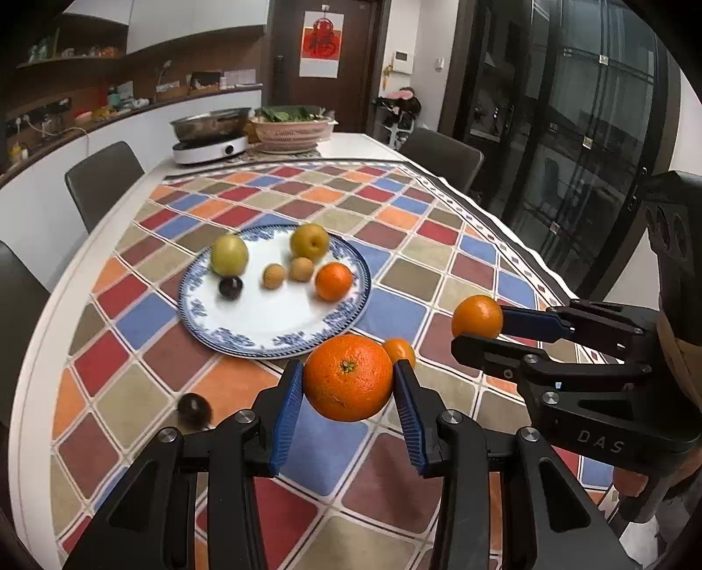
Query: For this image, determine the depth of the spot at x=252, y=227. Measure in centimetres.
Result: 38.9 centimetres.
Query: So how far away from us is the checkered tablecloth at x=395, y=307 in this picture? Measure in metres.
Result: That's 0.294 metres.
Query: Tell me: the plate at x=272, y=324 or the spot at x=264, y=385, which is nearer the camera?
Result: Looks like the spot at x=264, y=385.
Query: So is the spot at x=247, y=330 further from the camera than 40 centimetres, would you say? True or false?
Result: false
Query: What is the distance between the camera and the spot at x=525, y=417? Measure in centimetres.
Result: About 20.1 centimetres from the camera.
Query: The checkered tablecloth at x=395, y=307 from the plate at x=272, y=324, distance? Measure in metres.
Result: Around 0.132 metres, point to point.
